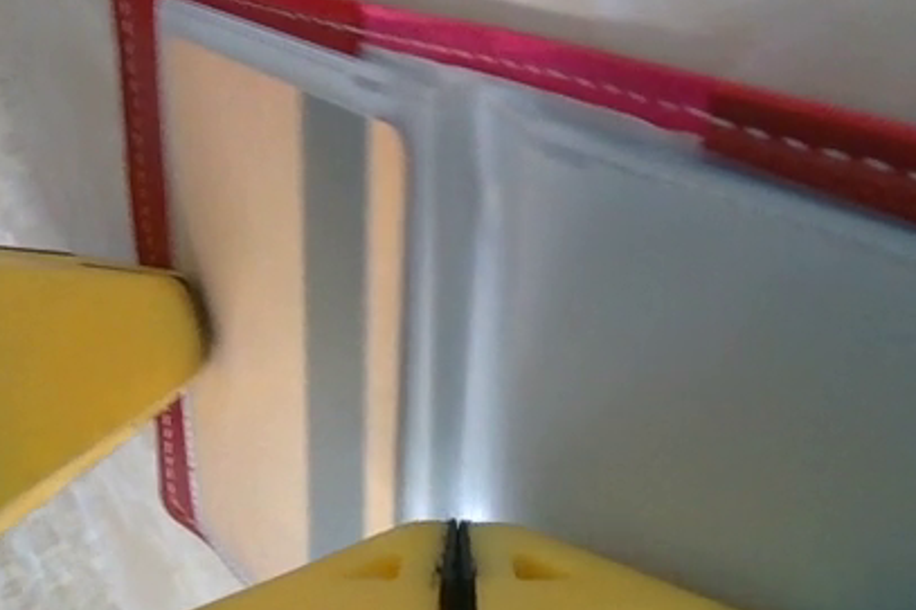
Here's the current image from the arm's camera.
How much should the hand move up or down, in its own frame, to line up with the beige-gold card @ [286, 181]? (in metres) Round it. It's 0.03 metres up in the gripper's frame.
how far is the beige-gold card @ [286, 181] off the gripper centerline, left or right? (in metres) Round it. 0.02 metres to the left, more or less.
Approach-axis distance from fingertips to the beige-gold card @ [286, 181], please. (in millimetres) I'd say 42 millimetres.
